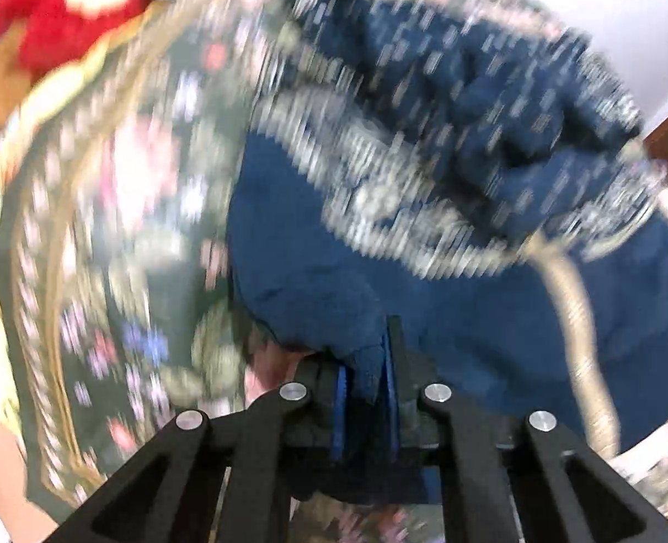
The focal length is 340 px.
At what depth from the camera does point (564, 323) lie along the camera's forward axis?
167 mm

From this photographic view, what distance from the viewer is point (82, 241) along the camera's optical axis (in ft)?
0.474

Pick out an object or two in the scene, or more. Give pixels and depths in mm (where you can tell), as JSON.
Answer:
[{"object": "floral bed cover", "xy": [107, 228], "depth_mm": 152}, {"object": "large navy sweater", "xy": [421, 228], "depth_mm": 213}, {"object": "red plush toy", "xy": [62, 7]}]

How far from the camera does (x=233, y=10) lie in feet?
0.814

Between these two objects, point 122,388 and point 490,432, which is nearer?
point 490,432

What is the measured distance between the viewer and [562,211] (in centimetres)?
22.2

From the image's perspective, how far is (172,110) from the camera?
0.594 feet

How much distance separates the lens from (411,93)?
23.9cm

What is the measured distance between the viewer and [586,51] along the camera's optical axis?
0.912 ft

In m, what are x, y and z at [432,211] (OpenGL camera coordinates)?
(0.065, 0.039, -0.216)

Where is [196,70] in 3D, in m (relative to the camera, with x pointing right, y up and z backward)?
(-0.104, 0.141, -0.199)

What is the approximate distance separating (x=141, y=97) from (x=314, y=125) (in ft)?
0.412

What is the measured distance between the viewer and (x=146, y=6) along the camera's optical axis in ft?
0.927

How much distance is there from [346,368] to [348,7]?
0.319 m

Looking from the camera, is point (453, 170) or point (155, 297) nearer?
point (155, 297)

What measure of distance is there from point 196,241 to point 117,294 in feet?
0.178

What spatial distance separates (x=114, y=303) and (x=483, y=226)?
22.8cm
